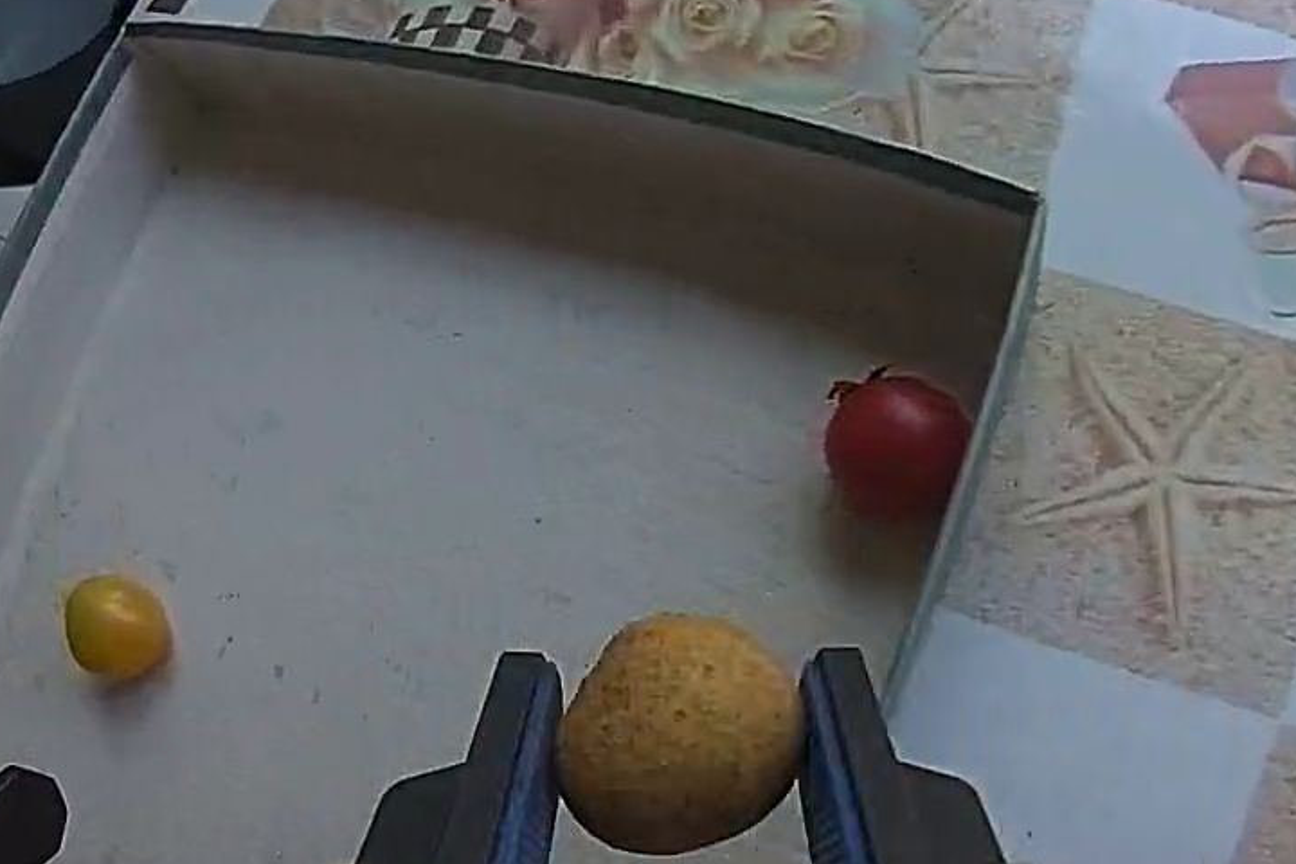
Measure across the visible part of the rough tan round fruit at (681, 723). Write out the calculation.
True span: about 2.5 cm
Opposite edges: (681, 614), (681, 854)
Apparent span = 854 - 614 = 240 px
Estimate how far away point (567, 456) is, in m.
0.198
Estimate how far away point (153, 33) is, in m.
0.223
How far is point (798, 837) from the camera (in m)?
0.168
